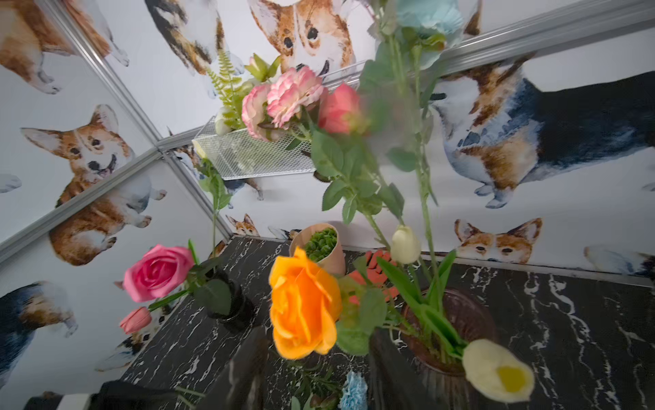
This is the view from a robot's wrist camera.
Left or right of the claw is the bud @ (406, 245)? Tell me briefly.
Right, judging by the image.

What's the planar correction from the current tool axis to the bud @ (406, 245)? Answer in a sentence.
Move 96 millimeters to the right and 62 millimeters down.

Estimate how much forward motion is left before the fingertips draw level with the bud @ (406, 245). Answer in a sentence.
It's 150 millimeters.

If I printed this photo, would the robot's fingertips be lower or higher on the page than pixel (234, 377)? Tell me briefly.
In the photo, the robot's fingertips appear higher than pixel (234, 377).

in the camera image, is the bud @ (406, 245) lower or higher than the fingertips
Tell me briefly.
In the camera image, the bud @ (406, 245) appears higher than the fingertips.

